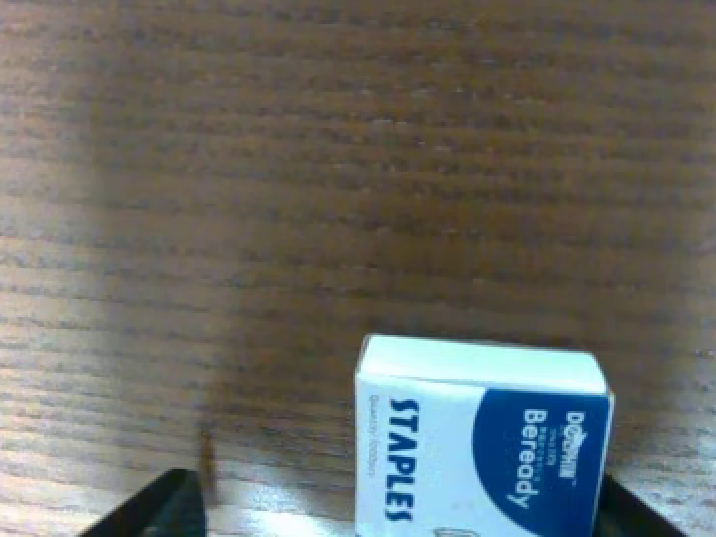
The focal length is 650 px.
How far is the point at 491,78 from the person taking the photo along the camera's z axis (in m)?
0.081

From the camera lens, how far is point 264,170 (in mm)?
88

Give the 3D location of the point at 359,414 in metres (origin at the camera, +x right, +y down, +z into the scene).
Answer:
(0.000, 0.017, 0.077)

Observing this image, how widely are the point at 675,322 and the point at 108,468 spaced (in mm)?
88

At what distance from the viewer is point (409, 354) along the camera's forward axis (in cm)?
8.3

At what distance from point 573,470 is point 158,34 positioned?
0.245ft

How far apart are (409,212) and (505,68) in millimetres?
22

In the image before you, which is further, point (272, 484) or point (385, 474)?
point (272, 484)

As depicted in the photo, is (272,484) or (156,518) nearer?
(156,518)

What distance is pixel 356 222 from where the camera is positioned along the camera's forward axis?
0.289 ft

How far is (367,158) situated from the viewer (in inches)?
3.37

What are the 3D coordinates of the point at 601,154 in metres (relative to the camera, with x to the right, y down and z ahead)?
(0.031, -0.015, 0.082)

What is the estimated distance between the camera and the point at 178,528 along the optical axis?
8.5 centimetres

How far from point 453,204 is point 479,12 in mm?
24

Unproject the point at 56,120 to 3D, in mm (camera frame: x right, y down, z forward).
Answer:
(-41, -20, 89)

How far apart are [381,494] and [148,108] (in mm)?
58

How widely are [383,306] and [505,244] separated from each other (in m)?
0.019

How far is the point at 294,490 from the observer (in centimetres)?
10.1

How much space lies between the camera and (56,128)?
89 mm

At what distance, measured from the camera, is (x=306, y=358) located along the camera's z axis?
0.310 feet
